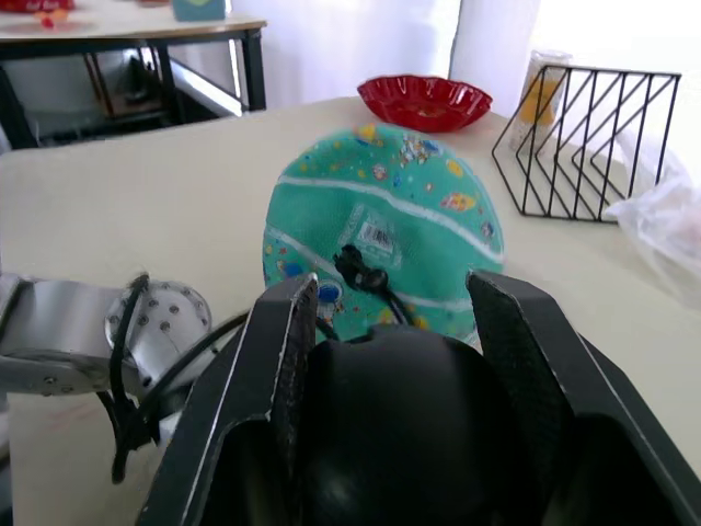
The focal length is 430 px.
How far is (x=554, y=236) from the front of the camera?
48.1 centimetres

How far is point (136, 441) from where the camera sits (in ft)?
0.696

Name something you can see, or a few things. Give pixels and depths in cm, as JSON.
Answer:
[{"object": "black handle", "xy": [374, 278], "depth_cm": 26.2}]

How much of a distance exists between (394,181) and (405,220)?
0.028 m

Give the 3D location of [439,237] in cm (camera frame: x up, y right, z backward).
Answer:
(1.3, 5.1, -25.2)

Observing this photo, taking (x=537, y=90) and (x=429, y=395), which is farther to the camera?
(x=537, y=90)

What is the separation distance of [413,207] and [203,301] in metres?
0.142

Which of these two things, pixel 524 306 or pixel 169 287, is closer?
pixel 524 306

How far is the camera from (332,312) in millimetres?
282

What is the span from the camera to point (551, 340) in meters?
0.065

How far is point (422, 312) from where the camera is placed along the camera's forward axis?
0.254 metres

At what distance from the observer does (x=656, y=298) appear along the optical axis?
403 millimetres

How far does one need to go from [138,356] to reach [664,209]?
1.718ft

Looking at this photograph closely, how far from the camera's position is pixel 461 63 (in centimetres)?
96.8

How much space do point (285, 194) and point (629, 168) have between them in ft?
1.776

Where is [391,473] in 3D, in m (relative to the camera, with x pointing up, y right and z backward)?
(-0.031, 0.006, -0.062)

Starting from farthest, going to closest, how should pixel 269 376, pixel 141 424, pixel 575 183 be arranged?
1. pixel 575 183
2. pixel 141 424
3. pixel 269 376

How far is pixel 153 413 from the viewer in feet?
0.705
